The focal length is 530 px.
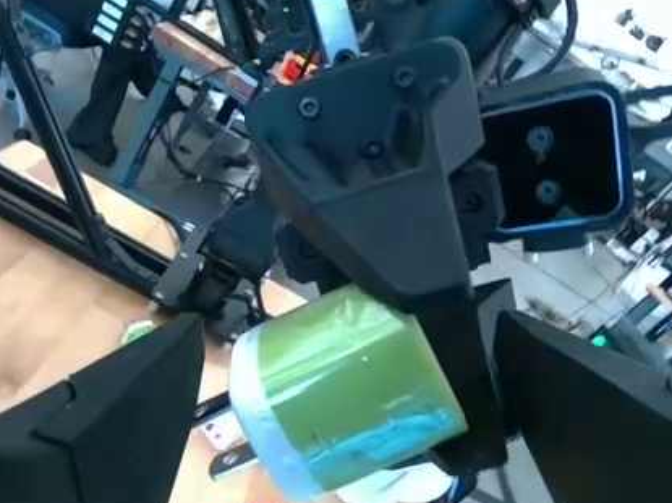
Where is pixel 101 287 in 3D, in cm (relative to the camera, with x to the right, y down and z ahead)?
(-28.7, 4.3, 62.5)

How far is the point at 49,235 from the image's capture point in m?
0.624

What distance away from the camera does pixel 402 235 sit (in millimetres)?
100

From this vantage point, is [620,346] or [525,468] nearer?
[525,468]

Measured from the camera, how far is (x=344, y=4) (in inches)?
5.52

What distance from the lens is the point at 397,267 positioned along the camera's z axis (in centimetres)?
9.5

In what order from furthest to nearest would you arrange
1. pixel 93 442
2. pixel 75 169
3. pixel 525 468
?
pixel 525 468 → pixel 75 169 → pixel 93 442

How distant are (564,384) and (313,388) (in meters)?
0.041

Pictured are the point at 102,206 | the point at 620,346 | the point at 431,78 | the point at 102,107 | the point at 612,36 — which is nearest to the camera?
the point at 431,78

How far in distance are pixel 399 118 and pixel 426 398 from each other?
7.1 centimetres

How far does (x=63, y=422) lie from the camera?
6.1cm

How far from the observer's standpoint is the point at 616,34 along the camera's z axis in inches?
173.34

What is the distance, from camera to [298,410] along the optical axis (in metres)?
0.094

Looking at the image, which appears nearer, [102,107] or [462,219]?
[462,219]

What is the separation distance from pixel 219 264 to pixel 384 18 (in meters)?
0.522

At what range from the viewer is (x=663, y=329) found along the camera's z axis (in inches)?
140.85

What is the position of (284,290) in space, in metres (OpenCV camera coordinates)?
(-0.086, 0.063, 0.854)

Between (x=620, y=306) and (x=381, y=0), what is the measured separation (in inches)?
180.33

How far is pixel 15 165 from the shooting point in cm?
69.6

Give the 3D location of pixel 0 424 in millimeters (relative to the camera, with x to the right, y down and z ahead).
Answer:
(-40, 21, 60)

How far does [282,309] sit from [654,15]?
15.625 feet

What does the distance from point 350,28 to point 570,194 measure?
3.54 inches
